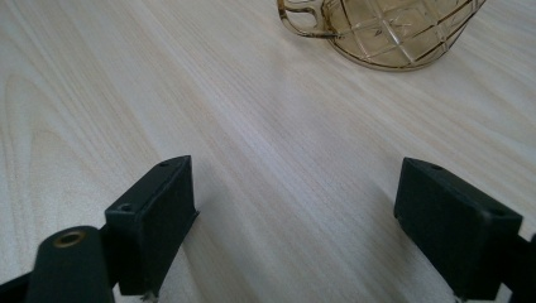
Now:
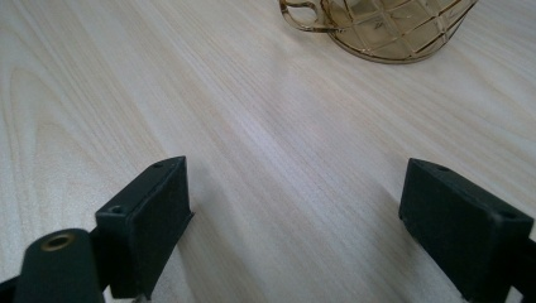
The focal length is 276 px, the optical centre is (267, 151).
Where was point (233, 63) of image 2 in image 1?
[230, 69]
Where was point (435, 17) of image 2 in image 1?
[434, 25]
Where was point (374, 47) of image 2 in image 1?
[371, 52]
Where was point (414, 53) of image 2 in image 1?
[413, 61]
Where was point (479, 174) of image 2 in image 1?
[477, 180]
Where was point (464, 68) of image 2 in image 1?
[461, 73]
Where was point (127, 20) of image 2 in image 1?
[123, 26]
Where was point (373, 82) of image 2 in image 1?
[370, 87]
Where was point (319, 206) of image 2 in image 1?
[317, 213]
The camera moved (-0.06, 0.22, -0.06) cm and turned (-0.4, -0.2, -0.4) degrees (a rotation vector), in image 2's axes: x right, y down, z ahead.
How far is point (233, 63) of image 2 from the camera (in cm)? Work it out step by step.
Match in image 1: (230, 69)
Lens distortion: small
Corrected for the turn = (230, 69) rotated by (0.4, 0.2, 0.4) degrees = (231, 67)
Parallax in y = 67 − 63 = 4 px, too small to triangulate
Depth ≈ 14.3 cm
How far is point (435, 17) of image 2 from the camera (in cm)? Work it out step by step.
Match in image 1: (434, 25)
Lens distortion: small
Corrected for the turn = (434, 25) rotated by (0.4, 0.2, 0.4) degrees = (437, 24)
Parallax in y = 24 − 17 = 7 px, too small to triangulate
Depth ≈ 11.9 cm
